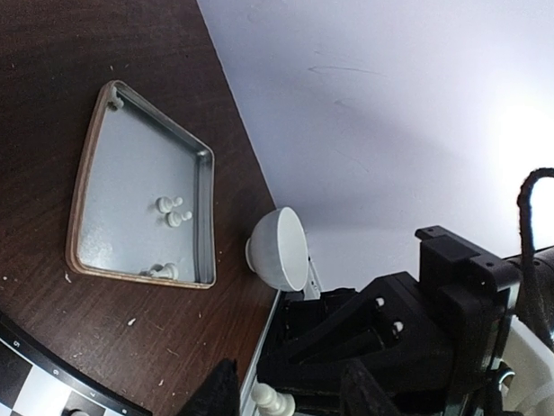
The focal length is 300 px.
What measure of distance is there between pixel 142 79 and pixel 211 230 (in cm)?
18.6

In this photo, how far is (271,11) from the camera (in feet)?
1.513

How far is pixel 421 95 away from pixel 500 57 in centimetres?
17.5

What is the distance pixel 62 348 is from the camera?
15.6cm

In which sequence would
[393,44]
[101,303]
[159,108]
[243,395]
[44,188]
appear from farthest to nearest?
[393,44], [243,395], [159,108], [101,303], [44,188]

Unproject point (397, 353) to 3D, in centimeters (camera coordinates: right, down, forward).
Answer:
(4.4, 5.2, 9.5)

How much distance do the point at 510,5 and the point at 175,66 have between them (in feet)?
1.833

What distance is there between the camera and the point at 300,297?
562 millimetres

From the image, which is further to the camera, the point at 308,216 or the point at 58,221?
the point at 308,216

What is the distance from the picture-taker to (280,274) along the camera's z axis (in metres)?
0.378

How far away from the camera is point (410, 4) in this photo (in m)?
0.396

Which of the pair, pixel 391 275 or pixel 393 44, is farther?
pixel 393 44

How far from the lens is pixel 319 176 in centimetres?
58.5

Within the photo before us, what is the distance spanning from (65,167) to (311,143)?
1.443 feet

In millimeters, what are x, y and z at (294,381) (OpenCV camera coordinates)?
(6, 68, 105)

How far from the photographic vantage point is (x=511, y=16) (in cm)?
34.6

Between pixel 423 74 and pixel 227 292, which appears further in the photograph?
pixel 423 74

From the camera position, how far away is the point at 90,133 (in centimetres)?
20.9

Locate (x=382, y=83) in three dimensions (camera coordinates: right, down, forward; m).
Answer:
(0.182, -0.218, 0.475)

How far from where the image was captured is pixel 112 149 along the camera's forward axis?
0.779 feet

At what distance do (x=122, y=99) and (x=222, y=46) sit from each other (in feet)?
1.078

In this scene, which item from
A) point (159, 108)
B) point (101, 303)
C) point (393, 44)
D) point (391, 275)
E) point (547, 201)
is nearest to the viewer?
point (391, 275)

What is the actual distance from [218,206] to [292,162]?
0.240 m
